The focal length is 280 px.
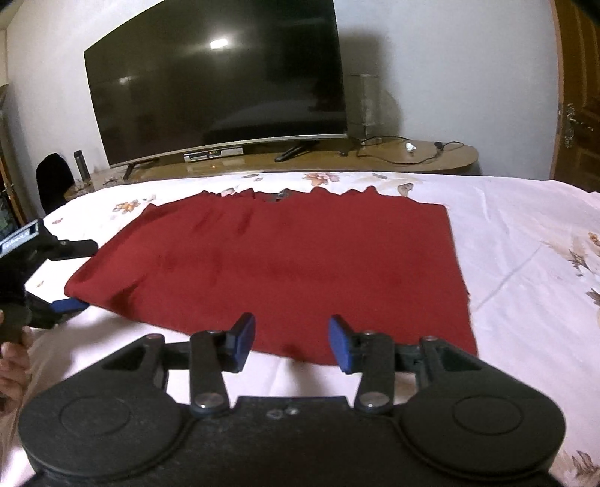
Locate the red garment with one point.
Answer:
(284, 262)

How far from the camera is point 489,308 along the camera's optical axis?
0.20m

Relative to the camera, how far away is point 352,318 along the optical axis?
0.682 ft

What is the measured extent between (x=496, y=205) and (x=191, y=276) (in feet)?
1.44

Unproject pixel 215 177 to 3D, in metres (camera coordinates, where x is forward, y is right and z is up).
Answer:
(0.567, -0.164, 0.165)

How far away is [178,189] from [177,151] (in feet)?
2.14

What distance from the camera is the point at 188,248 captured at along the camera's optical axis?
1.048 ft

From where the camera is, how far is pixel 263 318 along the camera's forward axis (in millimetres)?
219

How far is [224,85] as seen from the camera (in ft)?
2.79

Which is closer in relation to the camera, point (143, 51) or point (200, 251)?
point (200, 251)

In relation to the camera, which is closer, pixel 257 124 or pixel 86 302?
pixel 86 302

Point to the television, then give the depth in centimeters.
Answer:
(217,86), 85.5 centimeters

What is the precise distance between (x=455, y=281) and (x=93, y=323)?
36.2 cm

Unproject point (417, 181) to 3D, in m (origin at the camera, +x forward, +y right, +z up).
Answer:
(0.432, 0.213, 0.125)

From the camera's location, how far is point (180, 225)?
0.37 m

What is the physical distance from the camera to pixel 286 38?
703mm

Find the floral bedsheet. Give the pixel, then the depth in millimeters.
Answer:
(525,262), 236 millimeters

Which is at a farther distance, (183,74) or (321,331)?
(183,74)

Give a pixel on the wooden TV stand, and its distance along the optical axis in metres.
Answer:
(431, 153), 0.834 metres

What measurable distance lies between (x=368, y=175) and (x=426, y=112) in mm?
767

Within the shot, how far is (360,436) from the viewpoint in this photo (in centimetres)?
4.6
